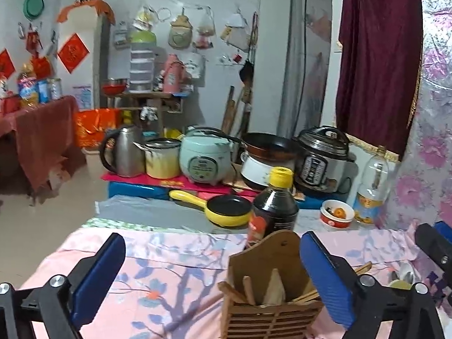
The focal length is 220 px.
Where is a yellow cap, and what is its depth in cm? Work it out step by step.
Location: (281, 175)
Endpoints: (269, 175), (292, 178)
Apparent size = √((292 - 269)² + (178 - 175)²) = 23 px
True size ≈ 3.4 cm
Depth = focal length × true size / apparent size = 220 × 3.4 / 23 = 32.5 cm
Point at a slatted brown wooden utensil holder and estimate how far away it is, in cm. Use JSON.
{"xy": [245, 325], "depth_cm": 25.9}
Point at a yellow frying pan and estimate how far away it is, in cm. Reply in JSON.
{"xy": [225, 209], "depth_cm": 66.6}
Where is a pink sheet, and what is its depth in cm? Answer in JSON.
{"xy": [157, 320], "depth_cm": 31.3}
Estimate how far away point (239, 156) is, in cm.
99.6
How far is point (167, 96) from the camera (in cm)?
188.3
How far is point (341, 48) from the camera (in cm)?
87.1
